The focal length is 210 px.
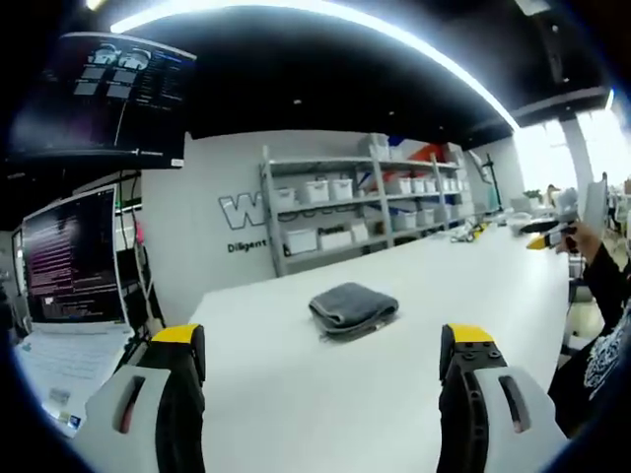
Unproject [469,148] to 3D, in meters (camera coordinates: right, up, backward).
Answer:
(4.716, 2.742, -4.846)

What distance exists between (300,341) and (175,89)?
2.211 ft

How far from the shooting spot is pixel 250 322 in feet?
1.839

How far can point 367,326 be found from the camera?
409mm

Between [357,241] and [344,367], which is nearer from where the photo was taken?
[344,367]

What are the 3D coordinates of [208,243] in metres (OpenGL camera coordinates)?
(-1.430, -0.101, -2.451)

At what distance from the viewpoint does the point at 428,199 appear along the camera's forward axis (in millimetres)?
3967

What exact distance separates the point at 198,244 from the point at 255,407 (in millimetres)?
2622

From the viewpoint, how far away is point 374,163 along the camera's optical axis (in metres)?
2.714

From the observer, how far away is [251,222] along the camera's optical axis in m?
2.714

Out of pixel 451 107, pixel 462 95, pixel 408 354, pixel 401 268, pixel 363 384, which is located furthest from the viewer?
pixel 451 107

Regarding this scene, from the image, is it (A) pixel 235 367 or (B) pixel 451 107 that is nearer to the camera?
(A) pixel 235 367

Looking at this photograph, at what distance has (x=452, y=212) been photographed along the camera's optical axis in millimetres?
3743

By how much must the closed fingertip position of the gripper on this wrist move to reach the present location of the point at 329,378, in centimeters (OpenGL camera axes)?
(2.0, -18.0, -15.6)

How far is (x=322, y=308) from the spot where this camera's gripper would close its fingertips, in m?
0.378

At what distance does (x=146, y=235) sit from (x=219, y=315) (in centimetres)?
235.7

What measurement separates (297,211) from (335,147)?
4.377 feet

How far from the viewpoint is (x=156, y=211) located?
2111 mm

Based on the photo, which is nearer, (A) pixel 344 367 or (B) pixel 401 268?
(A) pixel 344 367

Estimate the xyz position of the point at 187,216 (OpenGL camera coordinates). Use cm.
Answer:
(-170.6, 25.8, -233.7)

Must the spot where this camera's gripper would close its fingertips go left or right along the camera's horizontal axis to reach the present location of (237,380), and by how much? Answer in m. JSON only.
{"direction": "left", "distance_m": 0.143}

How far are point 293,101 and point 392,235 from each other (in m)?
2.333

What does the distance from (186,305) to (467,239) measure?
303.9 centimetres

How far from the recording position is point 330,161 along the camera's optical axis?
100.31 inches

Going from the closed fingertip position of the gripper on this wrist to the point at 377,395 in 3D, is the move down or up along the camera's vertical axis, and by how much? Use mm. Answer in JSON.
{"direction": "down", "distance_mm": 171}

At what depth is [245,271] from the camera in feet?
8.634

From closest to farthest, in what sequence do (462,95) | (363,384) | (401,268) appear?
(363,384), (401,268), (462,95)
